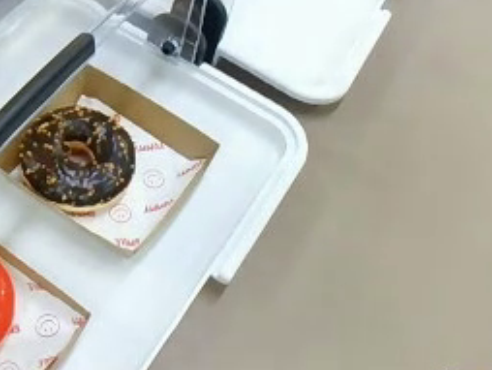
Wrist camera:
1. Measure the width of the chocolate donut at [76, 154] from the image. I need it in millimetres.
92 millimetres
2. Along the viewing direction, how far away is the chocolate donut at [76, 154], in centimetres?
55.2 centimetres
